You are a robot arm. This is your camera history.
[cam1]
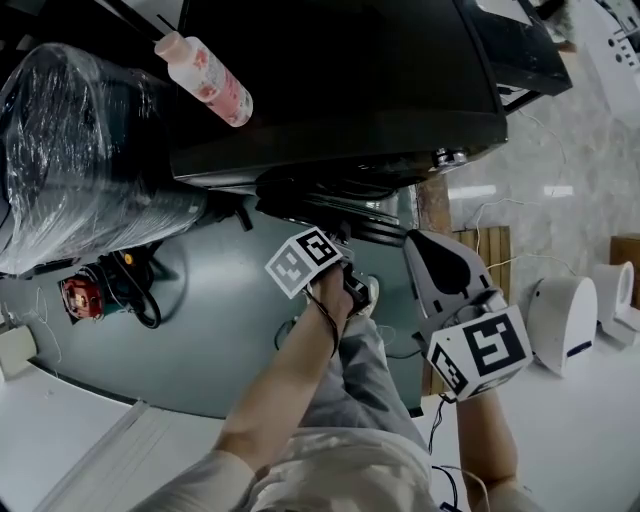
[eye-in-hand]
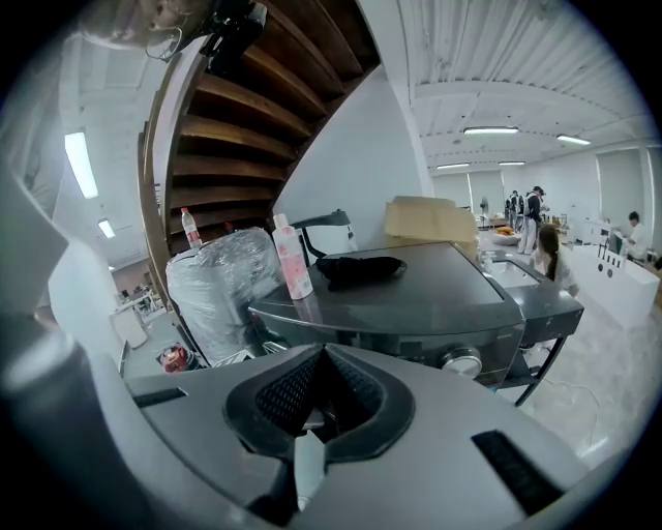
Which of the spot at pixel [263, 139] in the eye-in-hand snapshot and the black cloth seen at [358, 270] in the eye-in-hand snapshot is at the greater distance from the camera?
spot at pixel [263, 139] in the eye-in-hand snapshot
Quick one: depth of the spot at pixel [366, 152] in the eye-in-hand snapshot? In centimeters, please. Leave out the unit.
127.1
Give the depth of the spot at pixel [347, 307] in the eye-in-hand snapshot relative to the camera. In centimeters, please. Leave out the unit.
30.5
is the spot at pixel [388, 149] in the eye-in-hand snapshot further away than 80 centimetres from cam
Yes
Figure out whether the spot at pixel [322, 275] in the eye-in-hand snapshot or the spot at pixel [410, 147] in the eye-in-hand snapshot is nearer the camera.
spot at pixel [322, 275] in the eye-in-hand snapshot
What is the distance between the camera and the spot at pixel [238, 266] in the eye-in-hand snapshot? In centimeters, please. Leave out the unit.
66.2
